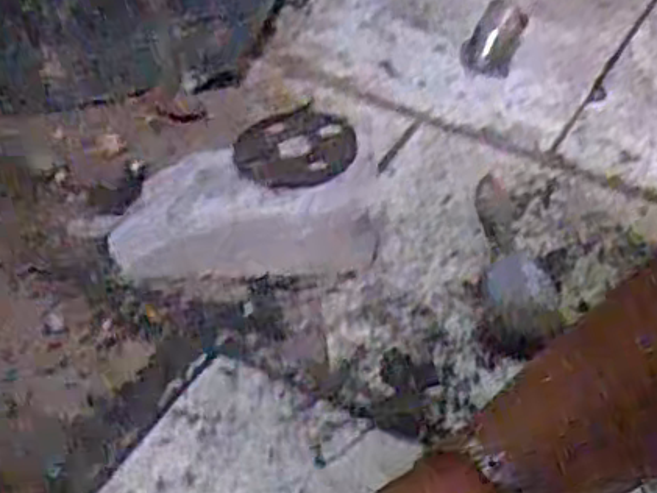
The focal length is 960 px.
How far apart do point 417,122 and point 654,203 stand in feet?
0.635

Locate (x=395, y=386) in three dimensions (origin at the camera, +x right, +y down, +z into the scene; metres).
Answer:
(0.040, 0.083, 0.564)

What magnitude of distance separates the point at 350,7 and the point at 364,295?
0.398 metres

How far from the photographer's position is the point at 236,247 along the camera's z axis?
1.982 feet

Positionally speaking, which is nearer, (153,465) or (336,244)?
(153,465)

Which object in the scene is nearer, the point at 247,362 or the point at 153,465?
the point at 153,465

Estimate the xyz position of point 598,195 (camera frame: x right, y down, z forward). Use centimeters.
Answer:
(20.4, -3.7, 73.7)

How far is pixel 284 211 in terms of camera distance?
0.599 m

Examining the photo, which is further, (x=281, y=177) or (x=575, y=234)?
(x=575, y=234)

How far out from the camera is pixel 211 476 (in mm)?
502

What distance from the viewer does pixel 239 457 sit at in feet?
1.684

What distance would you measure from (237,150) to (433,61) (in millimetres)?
308

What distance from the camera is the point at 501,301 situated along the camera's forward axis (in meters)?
0.630

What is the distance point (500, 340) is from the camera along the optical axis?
0.599 m

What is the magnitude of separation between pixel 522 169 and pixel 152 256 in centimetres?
31.4

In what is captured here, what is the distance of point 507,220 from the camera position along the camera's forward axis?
2.302 feet

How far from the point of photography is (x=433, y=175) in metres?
0.735

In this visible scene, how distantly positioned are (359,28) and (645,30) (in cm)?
28.3

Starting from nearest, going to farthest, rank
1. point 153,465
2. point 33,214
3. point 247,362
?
point 153,465
point 247,362
point 33,214

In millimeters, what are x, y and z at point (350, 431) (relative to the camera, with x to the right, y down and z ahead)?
(12, 105, 535)

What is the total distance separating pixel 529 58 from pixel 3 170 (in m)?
0.483

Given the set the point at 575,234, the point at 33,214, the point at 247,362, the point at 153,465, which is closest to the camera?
the point at 153,465

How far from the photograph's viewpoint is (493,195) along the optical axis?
72.4 cm
